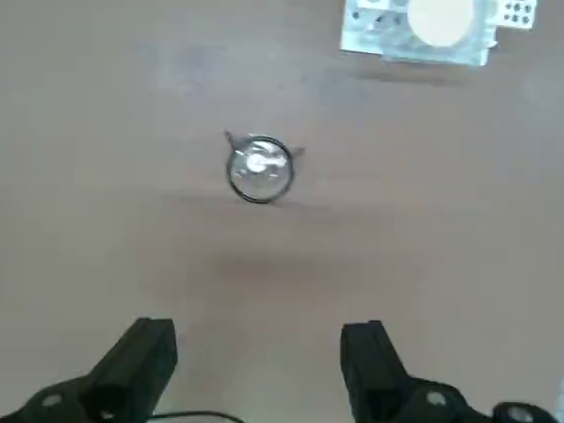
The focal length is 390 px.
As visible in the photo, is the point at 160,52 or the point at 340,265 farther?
the point at 340,265

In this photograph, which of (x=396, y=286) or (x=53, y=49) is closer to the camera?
(x=53, y=49)

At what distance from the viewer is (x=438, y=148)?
597mm

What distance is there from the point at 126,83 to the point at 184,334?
1.319ft

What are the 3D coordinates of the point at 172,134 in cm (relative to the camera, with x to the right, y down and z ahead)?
(-16.2, -11.4, 57.3)

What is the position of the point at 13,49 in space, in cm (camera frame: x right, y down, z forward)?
(-37.4, -22.6, 53.6)

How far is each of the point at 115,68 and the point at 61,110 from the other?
3.95 inches

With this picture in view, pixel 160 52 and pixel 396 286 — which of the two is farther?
pixel 396 286

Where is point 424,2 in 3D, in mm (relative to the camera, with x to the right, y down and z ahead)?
(171, -252, 457)

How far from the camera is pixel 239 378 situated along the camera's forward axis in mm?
668

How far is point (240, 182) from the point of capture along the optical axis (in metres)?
0.59

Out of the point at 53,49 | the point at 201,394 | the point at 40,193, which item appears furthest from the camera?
the point at 201,394

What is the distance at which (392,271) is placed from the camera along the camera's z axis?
2.095 feet

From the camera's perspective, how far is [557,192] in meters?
0.62

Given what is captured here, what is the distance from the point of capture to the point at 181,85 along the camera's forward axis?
55.8 cm

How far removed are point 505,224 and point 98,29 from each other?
68.7 centimetres

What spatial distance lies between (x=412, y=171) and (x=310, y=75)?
0.709 ft

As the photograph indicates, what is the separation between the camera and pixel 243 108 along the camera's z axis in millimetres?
570

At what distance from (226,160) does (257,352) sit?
0.33 metres

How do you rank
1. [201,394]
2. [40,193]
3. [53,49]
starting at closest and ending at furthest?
[53,49], [40,193], [201,394]

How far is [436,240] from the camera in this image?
63.0 cm

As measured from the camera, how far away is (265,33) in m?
0.55

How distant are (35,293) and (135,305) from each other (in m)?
0.16
